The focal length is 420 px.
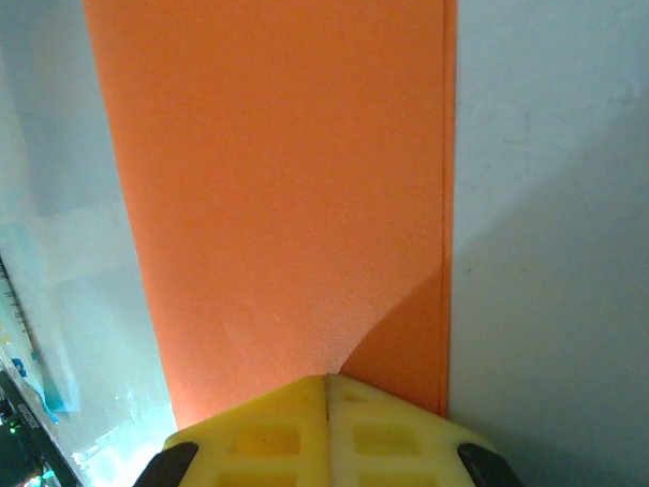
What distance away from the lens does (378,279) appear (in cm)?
7.6

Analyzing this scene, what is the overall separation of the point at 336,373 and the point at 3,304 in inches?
12.12

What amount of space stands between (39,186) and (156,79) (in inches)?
5.07

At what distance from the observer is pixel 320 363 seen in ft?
0.308

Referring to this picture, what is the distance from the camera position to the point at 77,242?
18.1 centimetres

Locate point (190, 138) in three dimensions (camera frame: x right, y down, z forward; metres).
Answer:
(-0.033, -0.026, 0.103)

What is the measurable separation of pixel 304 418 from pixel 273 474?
13mm

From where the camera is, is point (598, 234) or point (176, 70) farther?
point (176, 70)

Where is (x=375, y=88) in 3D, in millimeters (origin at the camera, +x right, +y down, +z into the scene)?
(8, -24, 66)

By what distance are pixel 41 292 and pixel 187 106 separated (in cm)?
21.3

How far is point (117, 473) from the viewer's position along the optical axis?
25.3cm

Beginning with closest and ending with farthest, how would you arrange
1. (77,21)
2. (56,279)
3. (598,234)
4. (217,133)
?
(598,234) < (217,133) < (77,21) < (56,279)

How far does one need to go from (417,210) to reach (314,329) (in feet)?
0.126

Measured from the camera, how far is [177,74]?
9.9 cm

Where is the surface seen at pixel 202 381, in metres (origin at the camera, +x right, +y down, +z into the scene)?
(-0.040, 0.045, 0.137)

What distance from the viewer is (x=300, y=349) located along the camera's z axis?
97 mm

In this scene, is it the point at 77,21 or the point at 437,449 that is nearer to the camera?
the point at 437,449

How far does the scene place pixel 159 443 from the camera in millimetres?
184

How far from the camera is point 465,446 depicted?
0.062 metres

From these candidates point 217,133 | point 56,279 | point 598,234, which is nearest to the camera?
point 598,234

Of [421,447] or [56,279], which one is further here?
[56,279]

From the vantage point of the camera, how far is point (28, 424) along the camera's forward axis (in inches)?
16.29

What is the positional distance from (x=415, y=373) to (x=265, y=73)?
6.3cm
